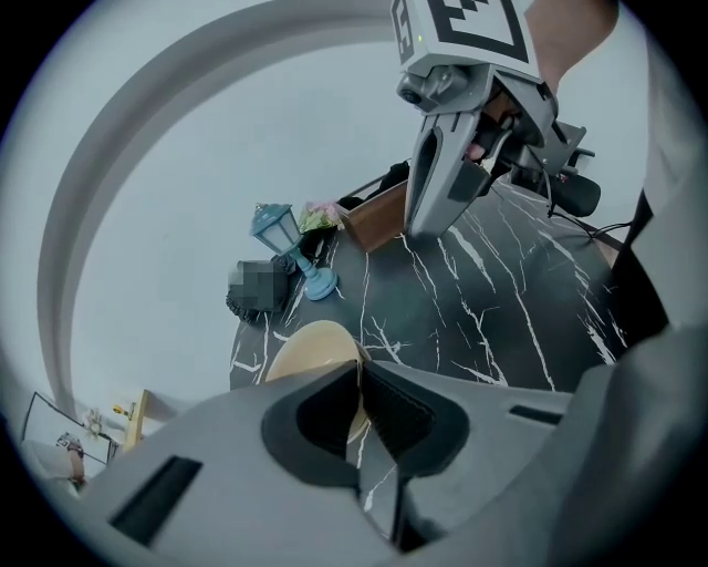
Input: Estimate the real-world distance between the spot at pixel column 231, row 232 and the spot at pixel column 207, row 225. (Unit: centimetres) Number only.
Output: 8.9
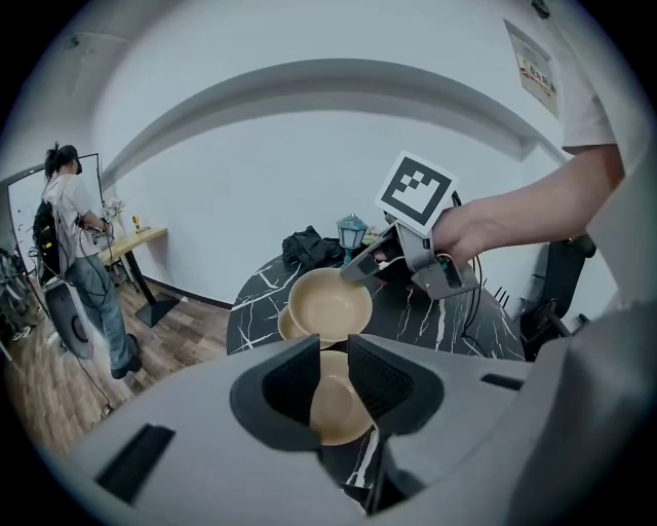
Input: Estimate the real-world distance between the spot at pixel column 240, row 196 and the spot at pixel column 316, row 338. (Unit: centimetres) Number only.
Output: 89.6
